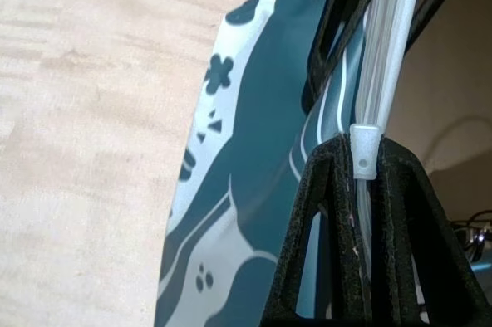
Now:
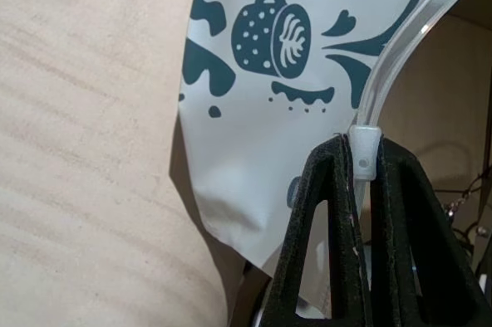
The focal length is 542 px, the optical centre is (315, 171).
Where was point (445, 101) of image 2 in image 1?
[473, 67]
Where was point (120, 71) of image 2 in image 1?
[94, 317]
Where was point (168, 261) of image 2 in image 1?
out of view
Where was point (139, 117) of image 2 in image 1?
out of view
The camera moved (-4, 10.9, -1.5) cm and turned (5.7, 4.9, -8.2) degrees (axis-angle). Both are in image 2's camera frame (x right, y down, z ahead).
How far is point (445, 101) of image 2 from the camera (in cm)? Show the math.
Match in image 1: (473, 67)
Lens distortion: small
With the camera's turn undone = (473, 67) rotated by (-5.7, -4.9, 8.2) degrees = (431, 143)
Disparity in y = 143 − 101 = 42 px
Pixels from centre = 143 − 171 = -28 px
Depth = (focal length × move down − pixels from centre × move ahead) ÷ disparity = (542 × 10.9 − (-28) × (-1.5)) ÷ 42 = (5907.8 − 42) ÷ 42 = 5865.8 ÷ 42 = 139.7 cm
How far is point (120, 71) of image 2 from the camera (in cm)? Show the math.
Match in image 1: (94, 317)
Lens distortion: small
With the camera's turn undone = (94, 317) rotated by (-5.7, -4.9, 8.2) degrees = (6, 345)
Disparity in y = 345 − 71 = 274 px
Pixels from centre = 345 − 171 = 174 px
Depth = (focal length × move down − pixels from centre × move ahead) ÷ disparity = (542 × 10.9 − 174 × (-1.5)) ÷ 274 = (5907.8 − (-261)) ÷ 274 = 6168.8 ÷ 274 = 22.5 cm
